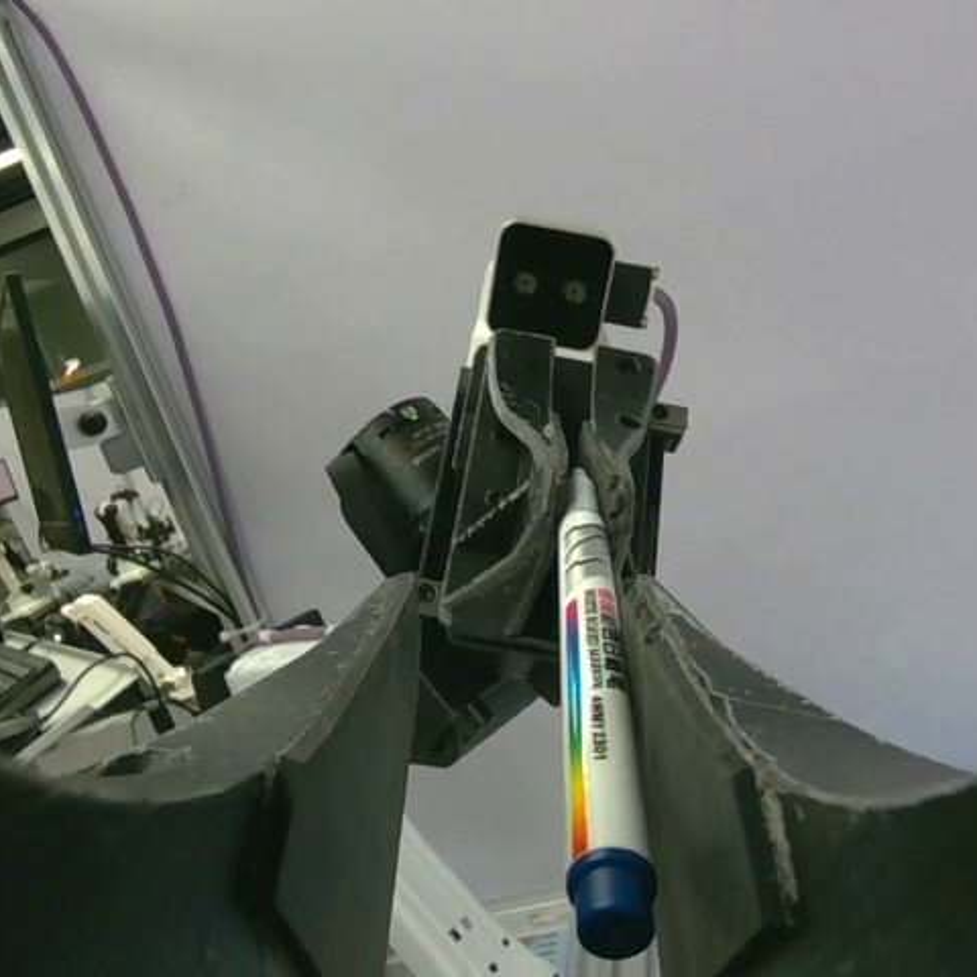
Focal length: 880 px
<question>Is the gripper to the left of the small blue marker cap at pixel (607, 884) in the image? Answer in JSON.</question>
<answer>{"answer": true}</answer>
